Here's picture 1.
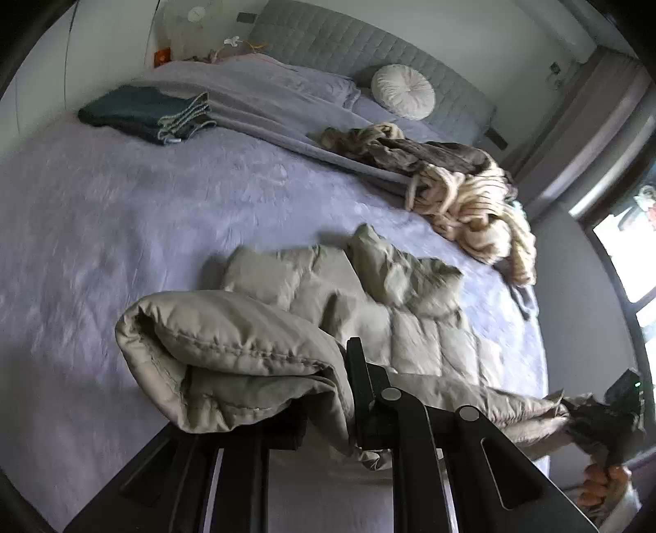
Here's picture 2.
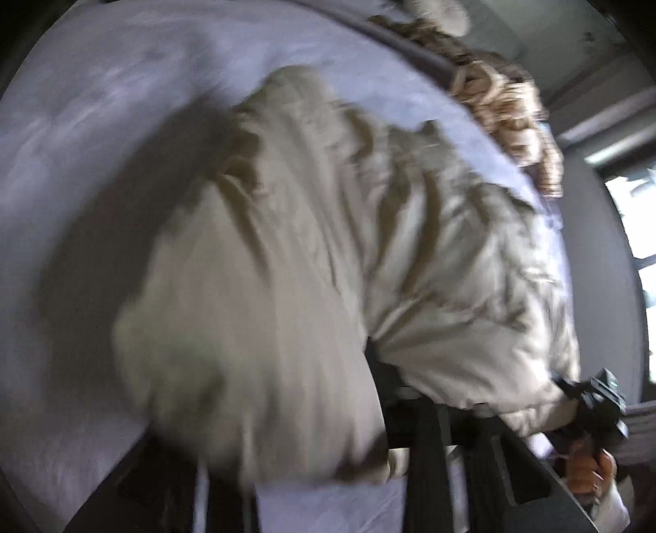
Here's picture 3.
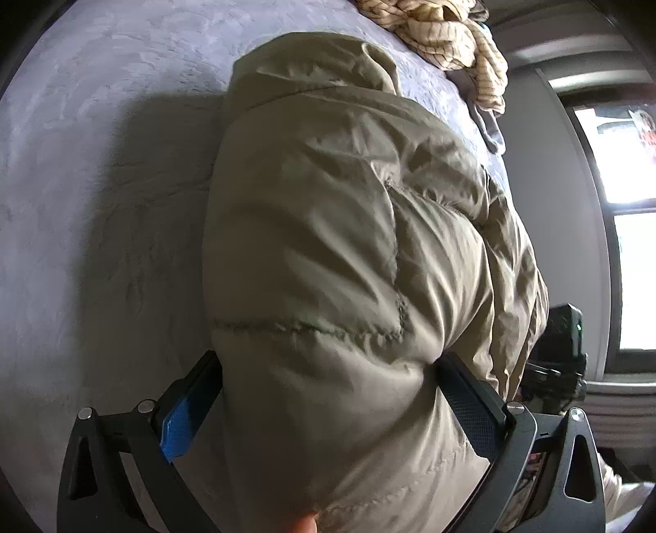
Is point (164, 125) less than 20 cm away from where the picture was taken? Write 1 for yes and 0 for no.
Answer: 1
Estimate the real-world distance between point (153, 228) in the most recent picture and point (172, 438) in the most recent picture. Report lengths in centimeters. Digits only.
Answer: 9.7
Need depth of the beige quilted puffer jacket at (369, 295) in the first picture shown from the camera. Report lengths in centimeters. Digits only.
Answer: 40.5
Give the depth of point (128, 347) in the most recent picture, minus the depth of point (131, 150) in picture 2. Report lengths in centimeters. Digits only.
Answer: -4.3
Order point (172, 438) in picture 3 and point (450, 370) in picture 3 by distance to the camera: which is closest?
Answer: point (172, 438) in picture 3
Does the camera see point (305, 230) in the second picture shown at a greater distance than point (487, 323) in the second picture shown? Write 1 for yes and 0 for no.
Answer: 0
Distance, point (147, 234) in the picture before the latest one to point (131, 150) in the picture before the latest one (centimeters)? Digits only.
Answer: 7.6
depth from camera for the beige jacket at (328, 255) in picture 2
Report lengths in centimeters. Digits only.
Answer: 11.9
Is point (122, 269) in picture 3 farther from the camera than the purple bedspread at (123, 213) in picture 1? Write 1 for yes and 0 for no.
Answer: 0
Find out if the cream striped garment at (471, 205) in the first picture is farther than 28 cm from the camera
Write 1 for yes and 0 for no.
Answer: 1
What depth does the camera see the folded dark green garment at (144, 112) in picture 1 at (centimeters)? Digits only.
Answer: 38.6
